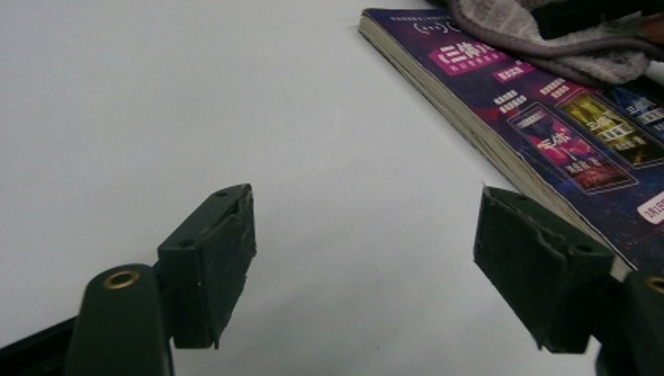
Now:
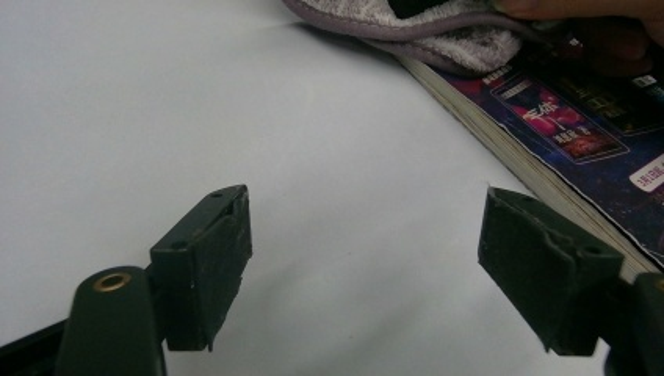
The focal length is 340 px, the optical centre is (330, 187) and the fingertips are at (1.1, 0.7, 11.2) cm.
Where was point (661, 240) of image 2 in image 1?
out of view
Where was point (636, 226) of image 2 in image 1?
[640, 257]
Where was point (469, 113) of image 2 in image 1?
[487, 140]
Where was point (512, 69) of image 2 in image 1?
[527, 101]
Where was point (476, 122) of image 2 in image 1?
[494, 149]
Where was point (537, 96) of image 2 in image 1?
[551, 127]
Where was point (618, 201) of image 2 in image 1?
[625, 232]
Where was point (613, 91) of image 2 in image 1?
[623, 125]
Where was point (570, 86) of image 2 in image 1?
[582, 119]
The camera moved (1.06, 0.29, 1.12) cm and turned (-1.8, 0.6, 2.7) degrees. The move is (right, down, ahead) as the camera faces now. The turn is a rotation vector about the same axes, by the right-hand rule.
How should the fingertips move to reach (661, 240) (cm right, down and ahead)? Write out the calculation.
In image 1: out of view, so can't triangulate
Estimated depth ≈ 13.4 cm
Right of the camera ≈ 13.2 cm
Down from the camera ≈ 2.1 cm
Offset = (right, down, depth) - fingertips = (13.2, 2.1, 13.4) - (1.1, 0.7, 11.2) = (12.1, 1.4, 2.2) cm
Between the fingers? no
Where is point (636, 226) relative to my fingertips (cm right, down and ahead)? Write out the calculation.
In image 1: (640, 257)
Lens distortion: small
With the camera's turn undone = (640, 257) rotated by (1.8, -0.6, -2.7) degrees = (635, 231)
Parallax in y = 231 - 226 = 5 px, too small to triangulate
Estimated depth ≈ 13.7 cm
Right of the camera ≈ 12.5 cm
Down from the camera ≈ 1.6 cm
Offset = (right, down, depth) - fingertips = (12.5, 1.6, 13.7) - (1.1, 0.7, 11.2) = (11.4, 0.9, 2.5) cm
Between the fingers? no
